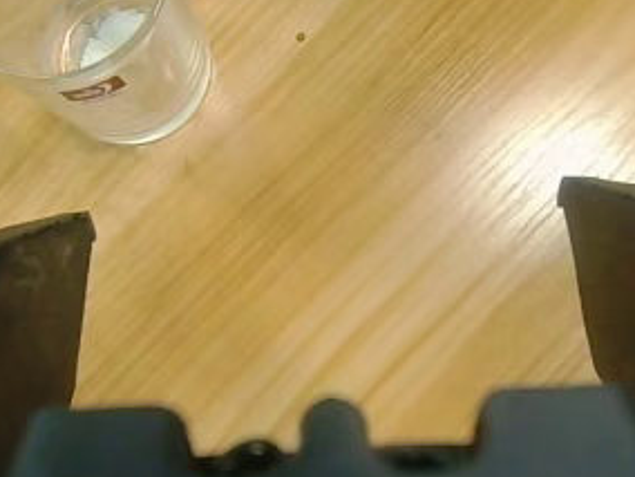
### Depth of pixel x=269, y=169 from the viewer (mm)?
About 264 millimetres

### Tell me how far into the scene pixel x=220, y=30 sits, measured from the camera. Use mm.
About 270 millimetres

### What depth would a depth sensor at the camera report for pixel x=439, y=366 (mm)?
About 254 millimetres

